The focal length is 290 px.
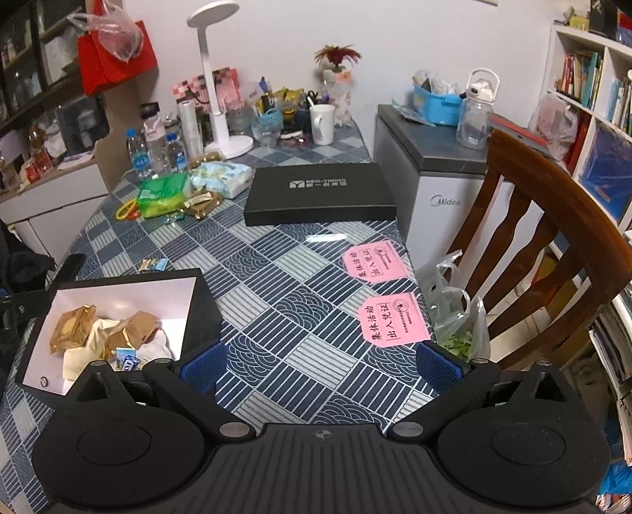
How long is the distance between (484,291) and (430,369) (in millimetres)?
674

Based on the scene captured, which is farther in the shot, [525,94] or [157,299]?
[525,94]

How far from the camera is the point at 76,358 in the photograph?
334mm

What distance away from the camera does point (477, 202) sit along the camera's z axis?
2.115 feet

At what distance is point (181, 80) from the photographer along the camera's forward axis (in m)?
0.937

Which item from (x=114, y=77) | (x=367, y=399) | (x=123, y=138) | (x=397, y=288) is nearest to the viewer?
(x=367, y=399)

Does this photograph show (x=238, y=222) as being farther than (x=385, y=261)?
Yes

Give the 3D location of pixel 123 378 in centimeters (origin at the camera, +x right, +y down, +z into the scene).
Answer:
(-6.2, 3.3, 7.2)

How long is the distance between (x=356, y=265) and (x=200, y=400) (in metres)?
0.475

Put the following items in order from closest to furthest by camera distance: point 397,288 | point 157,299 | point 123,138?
point 157,299
point 397,288
point 123,138

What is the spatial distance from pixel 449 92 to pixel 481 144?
228 millimetres

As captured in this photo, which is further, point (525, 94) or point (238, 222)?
point (525, 94)

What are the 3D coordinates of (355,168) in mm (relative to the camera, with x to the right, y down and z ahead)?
(80, -257, 701)

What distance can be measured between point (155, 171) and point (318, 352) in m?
0.772

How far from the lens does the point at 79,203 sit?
87.7cm

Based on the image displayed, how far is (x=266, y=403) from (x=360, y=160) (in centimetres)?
69.8

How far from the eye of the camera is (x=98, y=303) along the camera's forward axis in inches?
15.23

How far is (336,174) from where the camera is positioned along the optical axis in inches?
26.75

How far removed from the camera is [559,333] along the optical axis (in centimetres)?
41.5

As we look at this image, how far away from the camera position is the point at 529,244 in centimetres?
51.4

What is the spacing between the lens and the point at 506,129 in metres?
0.864

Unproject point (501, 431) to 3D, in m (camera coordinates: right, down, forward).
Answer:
(0.037, 0.032, 0.046)

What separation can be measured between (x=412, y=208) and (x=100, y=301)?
80.8 centimetres
